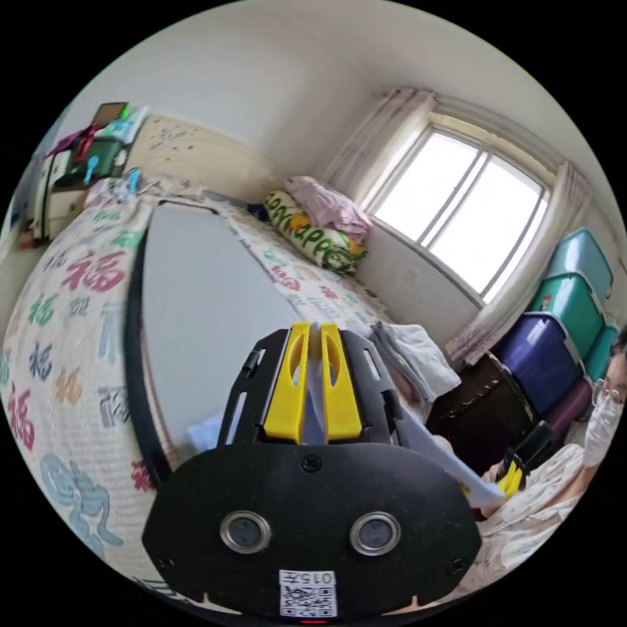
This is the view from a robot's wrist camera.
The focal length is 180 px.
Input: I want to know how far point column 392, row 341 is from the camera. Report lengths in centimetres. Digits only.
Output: 115.3
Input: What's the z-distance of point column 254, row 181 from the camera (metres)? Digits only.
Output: 2.072
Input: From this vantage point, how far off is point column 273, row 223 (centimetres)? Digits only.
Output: 223.4
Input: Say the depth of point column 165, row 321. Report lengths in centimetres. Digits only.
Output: 49.0
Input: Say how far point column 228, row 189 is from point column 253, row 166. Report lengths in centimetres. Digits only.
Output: 47.3
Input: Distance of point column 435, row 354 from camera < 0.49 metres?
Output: no
